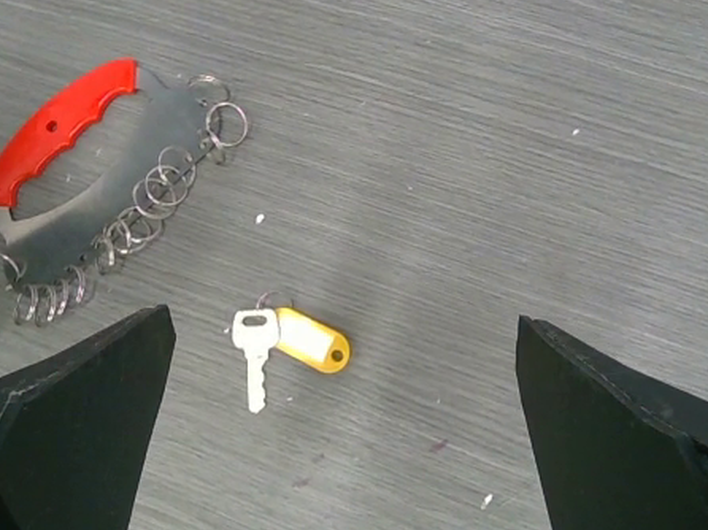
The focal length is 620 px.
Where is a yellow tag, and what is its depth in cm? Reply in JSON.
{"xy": [308, 340], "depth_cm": 31.9}
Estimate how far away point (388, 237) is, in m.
0.327
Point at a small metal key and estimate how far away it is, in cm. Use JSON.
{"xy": [256, 327], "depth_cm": 32.5}
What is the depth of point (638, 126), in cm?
32.2
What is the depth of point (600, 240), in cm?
31.7
